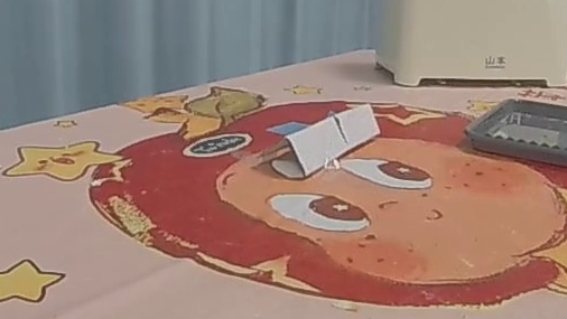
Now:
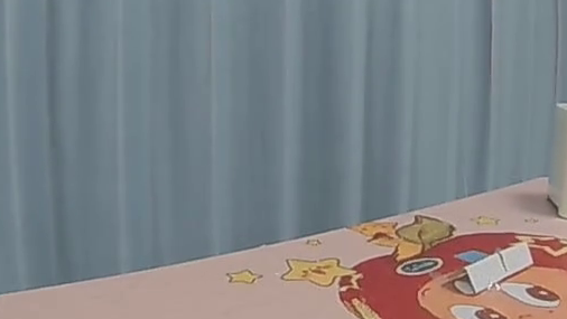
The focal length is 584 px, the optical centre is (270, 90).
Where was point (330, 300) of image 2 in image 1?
[76, 201]
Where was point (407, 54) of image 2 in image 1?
out of view
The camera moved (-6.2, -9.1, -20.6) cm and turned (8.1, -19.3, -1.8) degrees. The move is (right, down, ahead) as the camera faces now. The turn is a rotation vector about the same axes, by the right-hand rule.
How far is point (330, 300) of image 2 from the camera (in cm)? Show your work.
Same point in image 1: (76, 201)
Lens distortion: too large to triangulate
Depth by eye ~ 54.1 cm
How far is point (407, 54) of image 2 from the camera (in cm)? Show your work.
Same point in image 1: out of view, so can't triangulate
Depth by eye ~ 152.6 cm
